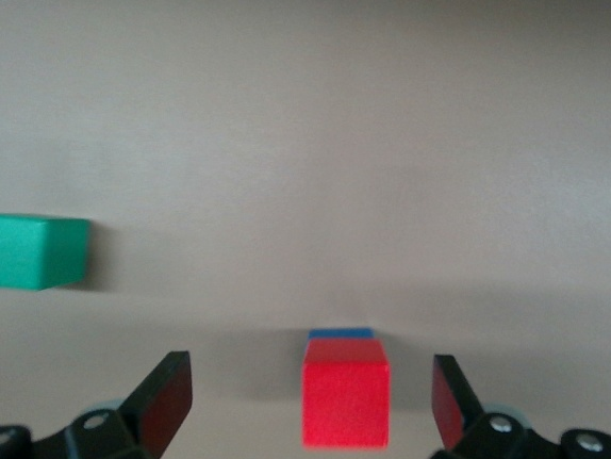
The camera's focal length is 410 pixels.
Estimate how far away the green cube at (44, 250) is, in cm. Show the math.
Real size ~ 5.0 cm
Endpoints: (42, 288), (46, 216)
Size in pixels = sqrt((46 - 42)**2 + (288 - 216)**2) = 72 px
Distance = focal length * real size / size in pixels = 410 * 5.0 / 72 = 28.5 cm
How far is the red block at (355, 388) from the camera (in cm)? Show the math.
Real size ~ 5.3 cm
Endpoints: (301, 388), (390, 388)
Size in pixels = 390 - 301 = 89 px
Distance = focal length * real size / size in pixels = 410 * 5.3 / 89 = 24.4 cm
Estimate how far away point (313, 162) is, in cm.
33.0
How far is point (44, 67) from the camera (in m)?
0.327
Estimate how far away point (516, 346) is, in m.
0.330
